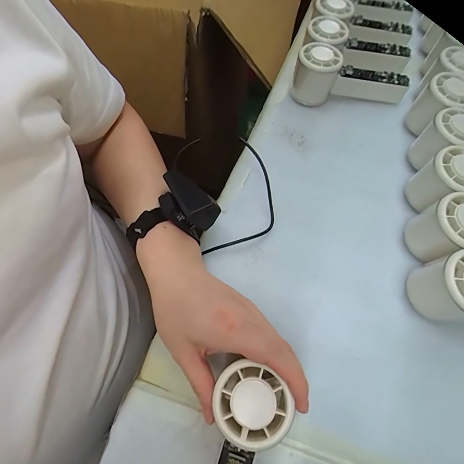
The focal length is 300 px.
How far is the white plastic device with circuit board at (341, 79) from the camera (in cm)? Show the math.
Edge pixels: (295, 66), (408, 89)
Real span ≈ 14.7 cm
Span in pixels = √((408 − 295)² + (89 − 66)²) = 115 px
Depth = focal length × real span ÷ span in pixels = 300 × 14.7 ÷ 115 = 38.3 cm
